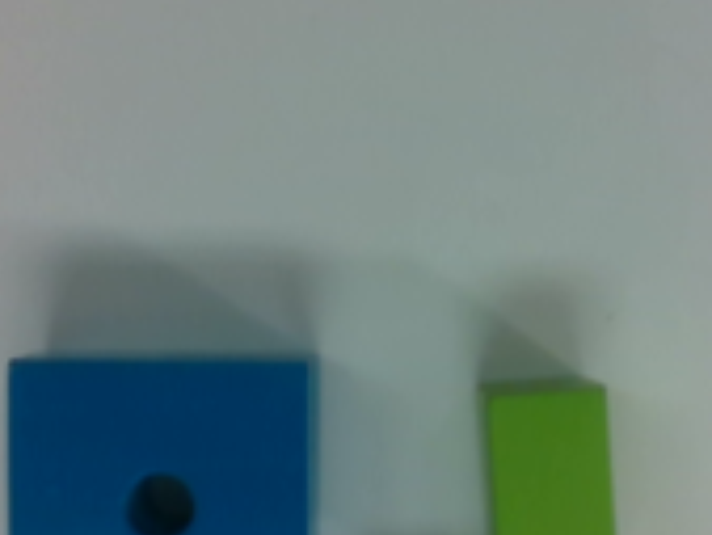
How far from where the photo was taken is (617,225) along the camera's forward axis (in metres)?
0.326

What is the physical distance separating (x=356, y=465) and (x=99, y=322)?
75mm

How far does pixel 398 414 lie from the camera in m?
0.330

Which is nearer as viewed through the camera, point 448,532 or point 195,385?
point 195,385

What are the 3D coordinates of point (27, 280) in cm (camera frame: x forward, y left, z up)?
(33.3, 8.3, -0.3)

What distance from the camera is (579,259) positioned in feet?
1.073

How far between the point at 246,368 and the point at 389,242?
5.3 cm

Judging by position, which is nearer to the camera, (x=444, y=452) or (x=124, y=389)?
(x=124, y=389)

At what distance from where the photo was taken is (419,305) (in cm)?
32.9

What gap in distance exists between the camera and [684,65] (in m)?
0.325

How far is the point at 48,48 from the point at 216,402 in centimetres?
10.1

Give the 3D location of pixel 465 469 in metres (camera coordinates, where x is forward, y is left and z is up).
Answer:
(0.330, -0.028, -0.052)

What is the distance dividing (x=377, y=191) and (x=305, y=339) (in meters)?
0.042

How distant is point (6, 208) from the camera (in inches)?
13.10

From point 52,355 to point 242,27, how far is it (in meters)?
0.096

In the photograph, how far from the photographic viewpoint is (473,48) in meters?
0.327

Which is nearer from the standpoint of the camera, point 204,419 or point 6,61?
point 204,419

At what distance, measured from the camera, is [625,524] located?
32.9 cm

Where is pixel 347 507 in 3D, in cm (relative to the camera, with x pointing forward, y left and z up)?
(33.2, 0.2, -6.2)

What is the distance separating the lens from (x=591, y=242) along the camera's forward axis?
1.072ft

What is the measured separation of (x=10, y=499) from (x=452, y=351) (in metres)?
0.113
